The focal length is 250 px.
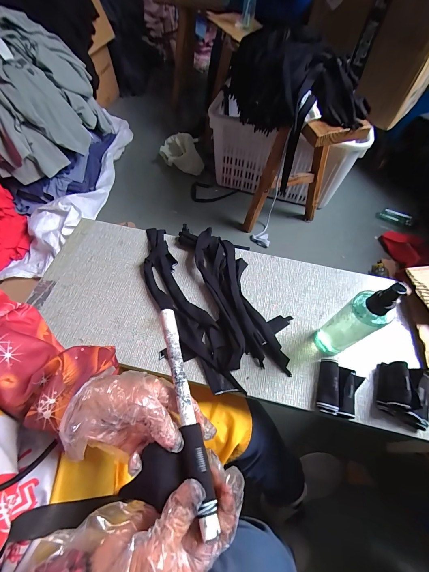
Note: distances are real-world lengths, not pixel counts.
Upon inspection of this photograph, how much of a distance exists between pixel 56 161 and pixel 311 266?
3.895ft

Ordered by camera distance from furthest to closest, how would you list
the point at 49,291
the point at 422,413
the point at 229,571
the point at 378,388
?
the point at 49,291, the point at 378,388, the point at 422,413, the point at 229,571

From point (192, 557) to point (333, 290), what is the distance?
1.435 ft

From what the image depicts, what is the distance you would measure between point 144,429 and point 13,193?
1364 mm

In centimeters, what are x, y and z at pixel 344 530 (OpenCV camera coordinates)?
(43.1, 81.1, 84.4)

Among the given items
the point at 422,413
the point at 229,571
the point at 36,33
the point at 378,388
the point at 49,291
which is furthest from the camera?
the point at 36,33

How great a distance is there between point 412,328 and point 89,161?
4.908 ft

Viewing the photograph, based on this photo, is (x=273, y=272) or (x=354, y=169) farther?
(x=354, y=169)

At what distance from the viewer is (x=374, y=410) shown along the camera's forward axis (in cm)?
38.9

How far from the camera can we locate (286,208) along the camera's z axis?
4.416 feet

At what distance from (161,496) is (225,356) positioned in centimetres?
20.9

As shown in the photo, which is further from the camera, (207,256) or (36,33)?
(36,33)

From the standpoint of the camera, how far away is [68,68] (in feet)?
3.58

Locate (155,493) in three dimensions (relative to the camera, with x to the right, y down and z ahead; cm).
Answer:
(-5.4, 19.2, 23.4)

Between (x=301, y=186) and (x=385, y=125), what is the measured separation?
0.38 metres

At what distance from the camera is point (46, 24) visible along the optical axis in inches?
44.37

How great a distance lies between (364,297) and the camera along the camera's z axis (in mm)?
327

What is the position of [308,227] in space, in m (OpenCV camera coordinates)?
(0.472, -0.293, 1.273)

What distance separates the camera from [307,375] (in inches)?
16.17

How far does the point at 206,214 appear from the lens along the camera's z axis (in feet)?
4.23

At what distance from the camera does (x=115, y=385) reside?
9.77 inches

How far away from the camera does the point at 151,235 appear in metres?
0.54
